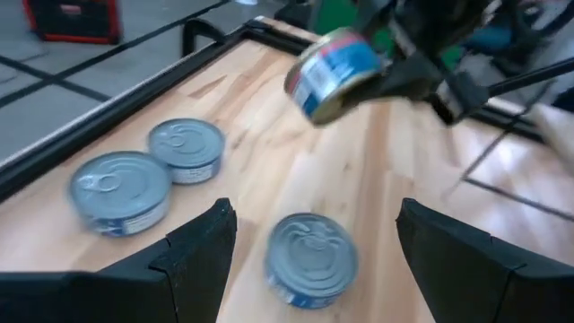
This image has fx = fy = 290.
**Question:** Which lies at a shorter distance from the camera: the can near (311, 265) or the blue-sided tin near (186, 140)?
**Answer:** can

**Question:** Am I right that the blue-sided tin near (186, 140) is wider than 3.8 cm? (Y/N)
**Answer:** Y

